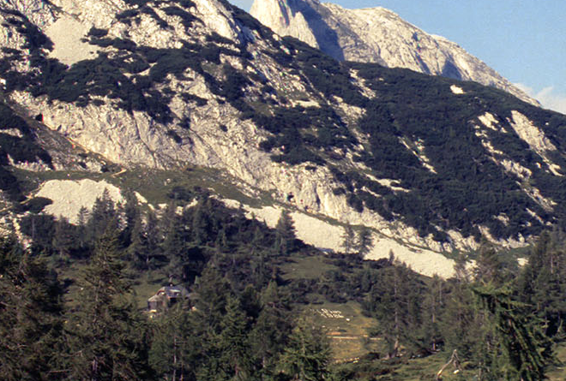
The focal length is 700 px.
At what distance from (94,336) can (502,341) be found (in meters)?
26.9

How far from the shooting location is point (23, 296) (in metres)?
43.7

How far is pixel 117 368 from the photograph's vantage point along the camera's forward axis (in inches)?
1723

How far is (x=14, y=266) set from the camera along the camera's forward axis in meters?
44.7

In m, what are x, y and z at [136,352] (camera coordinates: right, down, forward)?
(-9.92, 11.09, 47.94)

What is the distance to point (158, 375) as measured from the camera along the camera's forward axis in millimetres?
50430

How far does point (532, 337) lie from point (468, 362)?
47.3 m

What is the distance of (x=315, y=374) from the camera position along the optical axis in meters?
45.7

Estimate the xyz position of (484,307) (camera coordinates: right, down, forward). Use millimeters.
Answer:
(7537, 4405, 25853)

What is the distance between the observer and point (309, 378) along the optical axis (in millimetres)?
45364

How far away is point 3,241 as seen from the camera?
4760 centimetres

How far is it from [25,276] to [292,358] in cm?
1793

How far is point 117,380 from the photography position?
44.2 meters

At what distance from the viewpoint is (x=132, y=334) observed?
50.1 metres

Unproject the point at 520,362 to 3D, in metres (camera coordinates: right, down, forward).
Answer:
(8.94, 6.49, 25.99)
